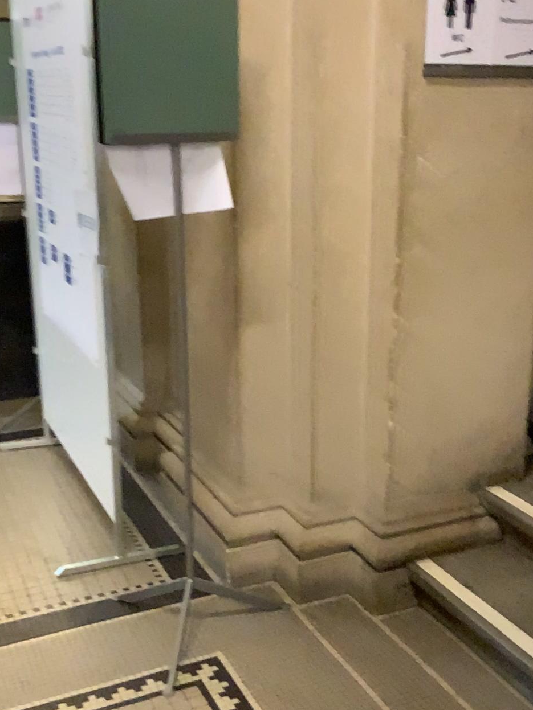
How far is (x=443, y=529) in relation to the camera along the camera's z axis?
9.43 ft

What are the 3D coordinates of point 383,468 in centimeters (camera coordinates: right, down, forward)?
(37, 36, 289)

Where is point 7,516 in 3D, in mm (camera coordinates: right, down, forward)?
(-977, 609, 3467)

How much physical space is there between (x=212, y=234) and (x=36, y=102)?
3.70 ft

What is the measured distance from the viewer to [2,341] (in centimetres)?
473

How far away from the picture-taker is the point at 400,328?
2698mm

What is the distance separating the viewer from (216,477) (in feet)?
9.83

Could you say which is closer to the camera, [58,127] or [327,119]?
[327,119]

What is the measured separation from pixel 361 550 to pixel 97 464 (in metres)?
0.97

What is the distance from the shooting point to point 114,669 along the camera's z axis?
2500 mm

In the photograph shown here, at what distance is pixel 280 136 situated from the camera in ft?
8.73

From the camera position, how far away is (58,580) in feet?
9.77

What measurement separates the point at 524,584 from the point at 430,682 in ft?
1.40

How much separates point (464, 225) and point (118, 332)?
110cm

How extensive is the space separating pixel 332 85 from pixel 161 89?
568 millimetres

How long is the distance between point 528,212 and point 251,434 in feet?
3.62

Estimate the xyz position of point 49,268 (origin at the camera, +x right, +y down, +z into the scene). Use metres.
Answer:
(-0.86, -0.34, 3.67)

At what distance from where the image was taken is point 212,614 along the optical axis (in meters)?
2.78

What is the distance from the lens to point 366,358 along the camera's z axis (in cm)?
282
